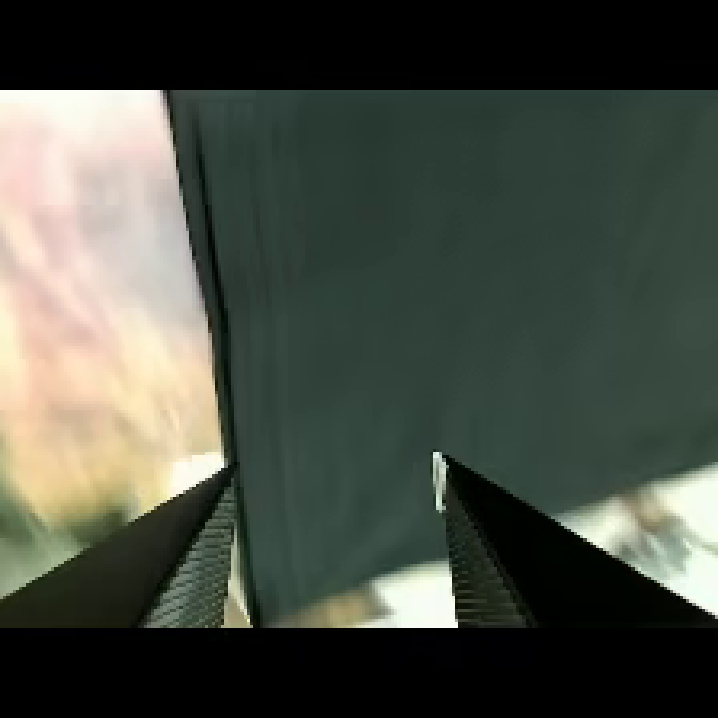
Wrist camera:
Question: Measure the straight-line distance from the spot at pixel (161, 171) to the spot at pixel (655, 424). Give it in meters.
Answer: Roughly 0.258m.

Question: What's the depth of the spot at pixel (258, 479) in this frame (meters)?
Answer: It's about 0.280m away.

Question: What's the distance from my viewpoint to the spot at pixel (482, 434) (meters)?
Answer: It's 0.314m away.

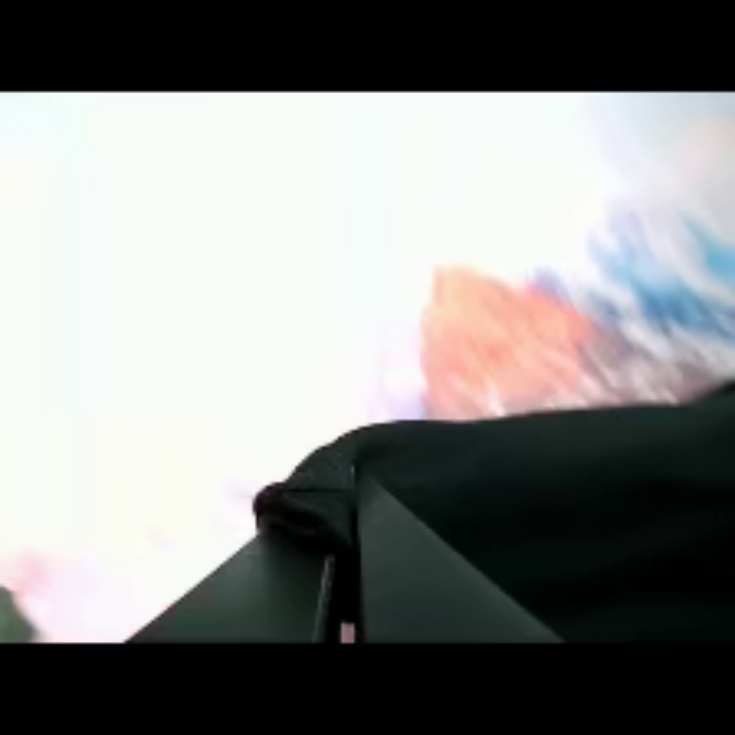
Question: Measure the straight-line distance from the spot at pixel (126, 520) to the spot at pixel (408, 251). Give it in meters.
Answer: Roughly 0.362m.

Question: What's the depth of the spot at pixel (126, 520) in this frame (meters)?
Answer: It's about 0.609m away.

Question: What's the distance from my viewpoint to the spot at pixel (408, 251) (meters)?
Answer: It's 0.763m away.

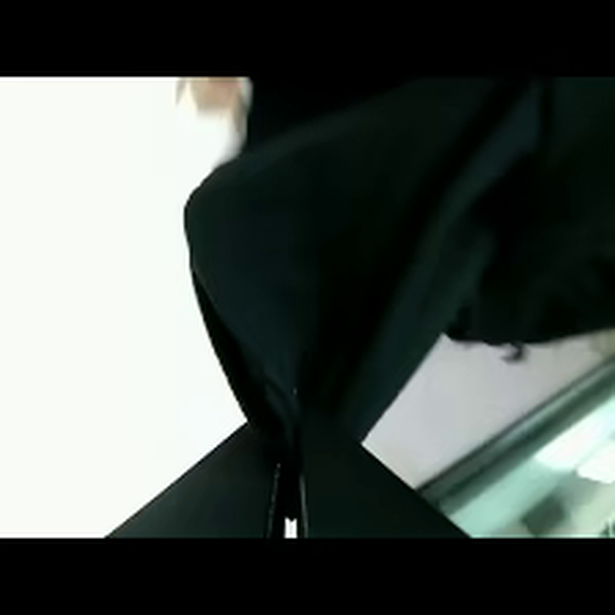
Question: Measure the straight-line distance from the spot at pixel (481, 418) to the spot at pixel (80, 105). Give it in meters.
Answer: Roughly 0.417m.

Question: What's the depth of the spot at pixel (80, 105) in this frame (meters)?
Answer: It's about 0.404m away.

Question: What's the distance from my viewpoint to the spot at pixel (481, 418) (meters)?
Answer: It's 0.590m away.

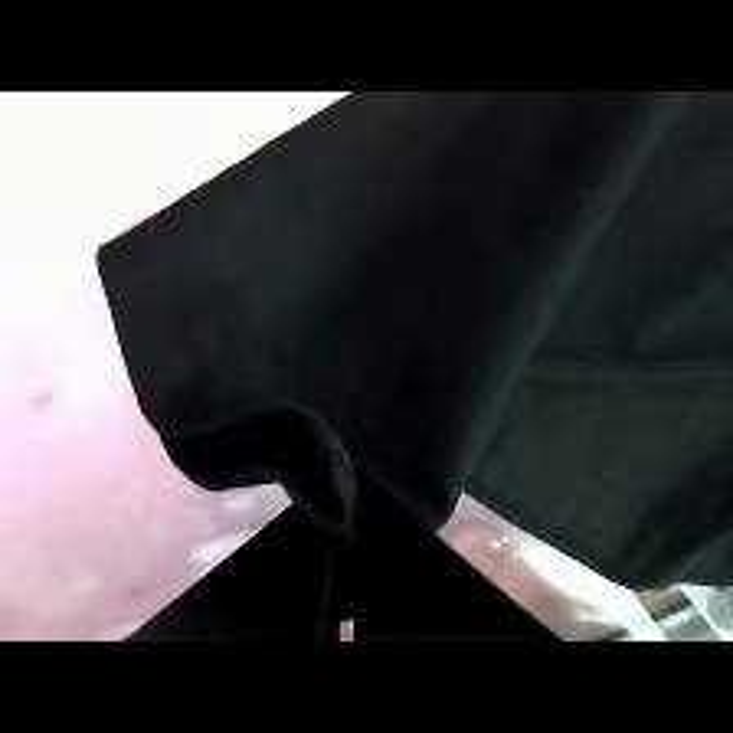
Question: Measure the straight-line distance from the spot at pixel (158, 492) to the spot at pixel (63, 211). Give it in meters.
Answer: Roughly 0.079m.

Question: What's the depth of the spot at pixel (112, 116) in this frame (meters)?
Answer: It's about 0.157m away.

Question: What's the distance from my viewpoint to the spot at pixel (158, 492) (meters)?
Answer: It's 0.208m away.

